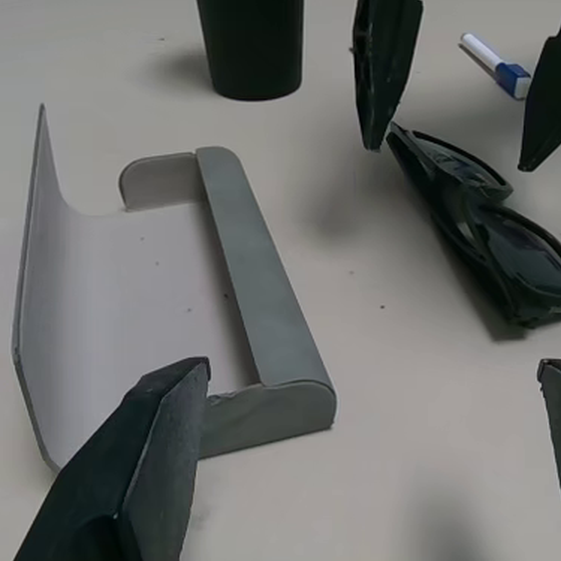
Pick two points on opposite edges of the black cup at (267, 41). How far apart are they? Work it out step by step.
Actual size: about 5.9 cm
Edges: (205, 41), (301, 41)
Size in the image = 301 - 205 = 96 px
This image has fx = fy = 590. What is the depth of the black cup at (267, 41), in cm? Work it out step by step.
Depth = focal length * actual size / size in the image = 590 * 5.9 / 96 = 36.3 cm
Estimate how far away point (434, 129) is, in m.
0.347
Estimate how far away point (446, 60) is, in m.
0.430
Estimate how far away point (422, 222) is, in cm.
27.4
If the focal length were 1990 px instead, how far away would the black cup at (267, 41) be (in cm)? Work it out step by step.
Depth = focal length * actual size / size in the image = 1990 * 5.9 / 96 = 122.3 cm
